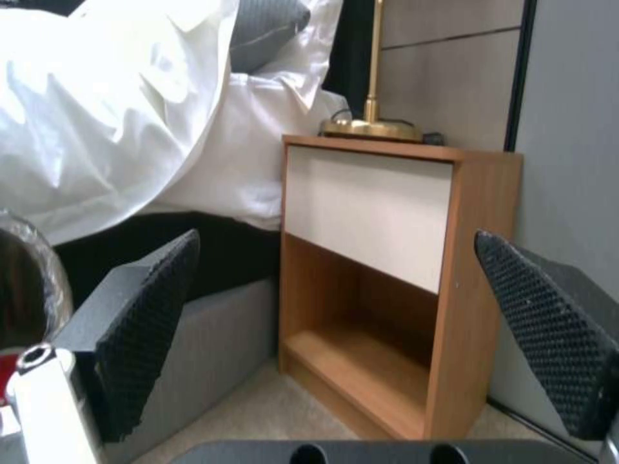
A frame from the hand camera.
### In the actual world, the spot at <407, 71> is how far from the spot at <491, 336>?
Approximately 20.4 in.

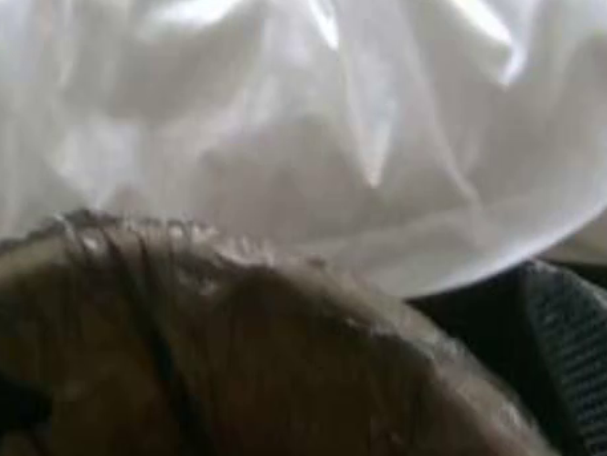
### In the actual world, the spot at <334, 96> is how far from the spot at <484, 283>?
Approximately 5.3 in.

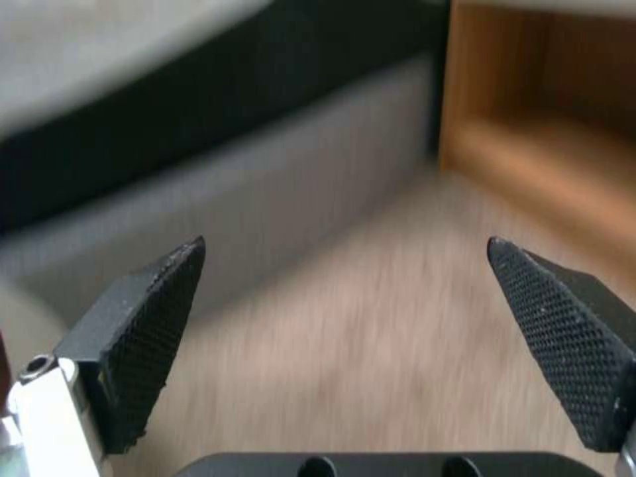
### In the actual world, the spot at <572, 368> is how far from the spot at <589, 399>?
Approximately 0.3 in.

